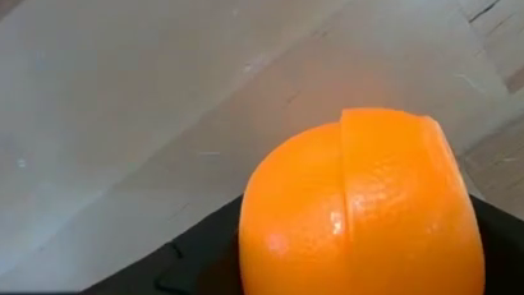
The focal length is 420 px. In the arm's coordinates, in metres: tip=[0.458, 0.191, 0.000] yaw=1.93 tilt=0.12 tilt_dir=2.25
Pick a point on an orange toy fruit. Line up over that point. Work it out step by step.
Orange toy fruit: at (359, 240)
Where the gripper would land: (363, 212)
Offset right in the picture: about -0.008 m
Offset up in the picture: about 0.015 m (as if seen from straight overhead; perspective puts the point's pixel below the landing spot)
Picture right, in the arm's axes = (cos(yaw), sin(yaw)) = (cos(1.93), sin(1.93)) = (-0.352, 0.936)
Picture up, in the arm's axes = (-sin(yaw), cos(yaw)) = (-0.936, -0.352)
Move = offset right * picture right + offset up * picture up = -0.008 * (-0.352, 0.936) + 0.015 * (-0.936, -0.352) = (-0.011, -0.013) m
New position = tip + move = (0.458, 0.191) + (-0.011, -0.013) = (0.447, 0.178) m
Distance to move = sqrt((-0.011)^2 + (-0.013)^2) = 0.017 m
Lined up before the move (within 0.02 m)? 0.017 < 0.02, so yes
